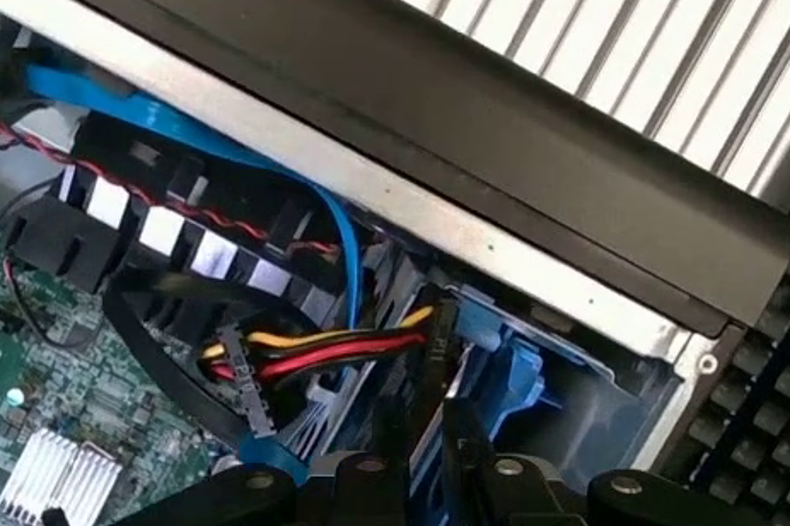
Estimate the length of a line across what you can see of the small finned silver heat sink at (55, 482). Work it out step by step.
Real span ≈ 4.4 cm
Opposite edges: (18, 463), (103, 506)
Apparent span = sqrt((103 - 18)^2 + (506 - 463)^2) = 95 px
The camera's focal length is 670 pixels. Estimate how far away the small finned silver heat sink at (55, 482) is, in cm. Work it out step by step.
Depth = focal length * real span / apparent span = 670 * 4.4 / 95 = 31.0 cm
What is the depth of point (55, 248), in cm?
23.5
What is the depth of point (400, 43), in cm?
15.6
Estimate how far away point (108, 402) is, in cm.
31.9
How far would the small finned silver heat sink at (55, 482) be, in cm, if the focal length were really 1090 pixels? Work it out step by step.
Depth = focal length * real span / apparent span = 1090 * 4.4 / 95 = 50.5 cm
